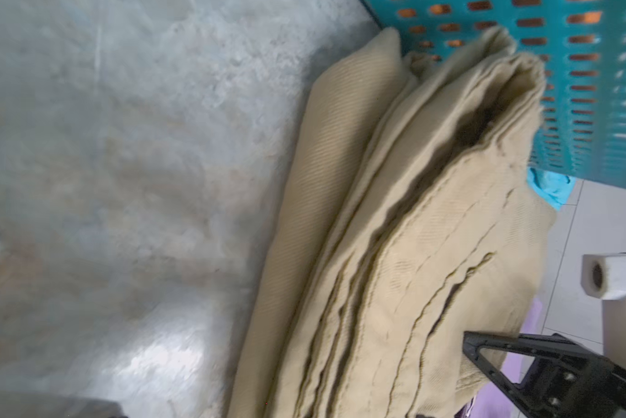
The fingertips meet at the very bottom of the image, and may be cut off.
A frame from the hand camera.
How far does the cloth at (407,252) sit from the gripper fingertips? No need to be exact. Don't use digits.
Seventy-six millimetres
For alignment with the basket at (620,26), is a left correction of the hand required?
No
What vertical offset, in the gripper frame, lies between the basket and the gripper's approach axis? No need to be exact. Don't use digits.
Up one hundred one millimetres
